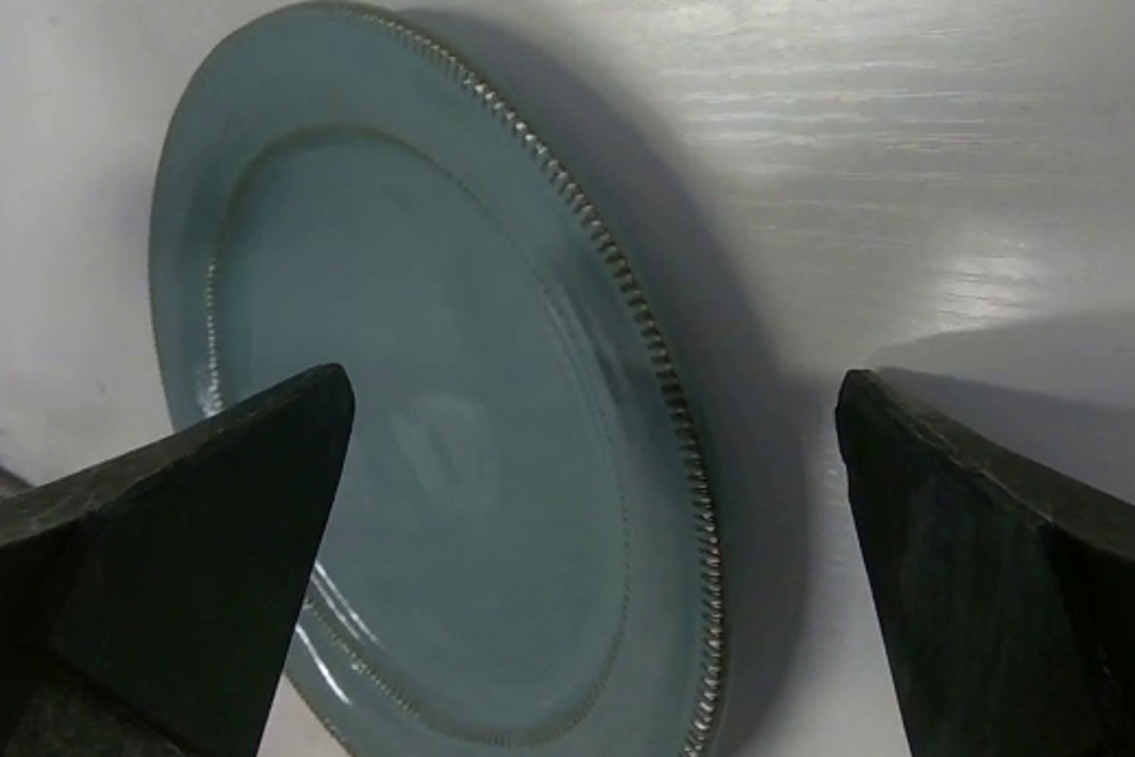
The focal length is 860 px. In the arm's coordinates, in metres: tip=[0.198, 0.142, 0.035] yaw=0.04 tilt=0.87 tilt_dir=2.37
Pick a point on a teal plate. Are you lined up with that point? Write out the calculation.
Teal plate: pixel (506, 646)
Where the gripper would land, going straight down: (634, 367)
Error right in the picture ~ -0.047 m
Error up in the picture ~ -0.090 m
Picture right, in the arm's axes = (cos(yaw), sin(yaw)) = (cos(0.04), sin(0.04)) = (0.999, 0.040)
Picture up, in the arm's axes = (-sin(yaw), cos(yaw)) = (-0.040, 0.999)
Move = error right * picture right + error up * picture up = -0.047 * (0.999, 0.040) + (-0.090) * (-0.040, 0.999) = (-0.043, -0.092) m
Goal = tip + move = (0.198, 0.142) + (-0.043, -0.092) = (0.155, 0.050) m
Length of the move = sqrt((-0.043)**2 + (-0.092)**2) = 0.102 m
Lined up (within 0.02 m)? 0.102 >= 0.02, so no
